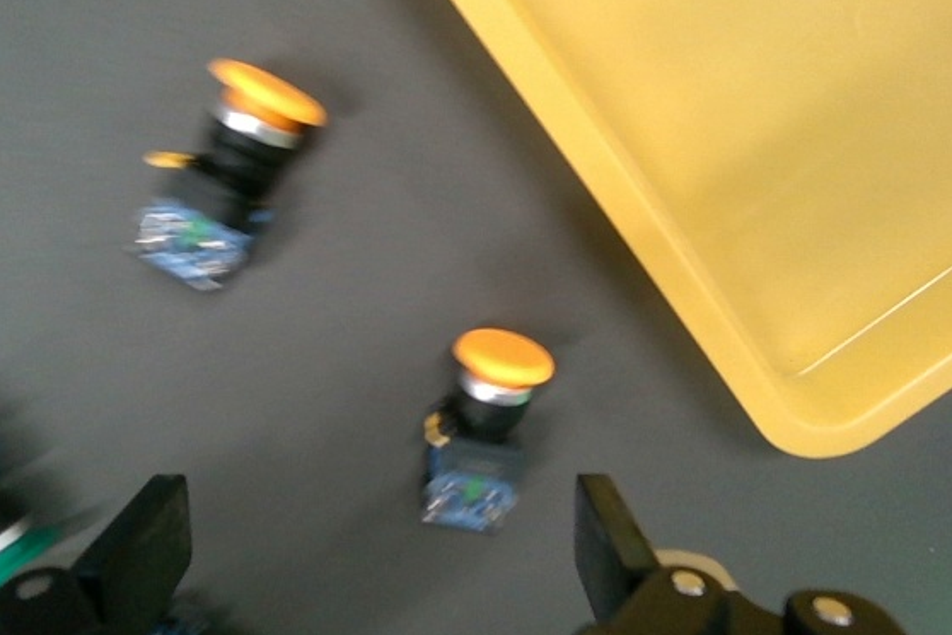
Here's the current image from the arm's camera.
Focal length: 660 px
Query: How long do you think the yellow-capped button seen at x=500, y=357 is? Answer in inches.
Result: 1.6
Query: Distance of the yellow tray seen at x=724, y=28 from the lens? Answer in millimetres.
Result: 252
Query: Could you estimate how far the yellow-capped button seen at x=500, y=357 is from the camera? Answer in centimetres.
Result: 26.0
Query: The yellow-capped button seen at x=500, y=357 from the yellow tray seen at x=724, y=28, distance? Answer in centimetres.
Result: 15.4
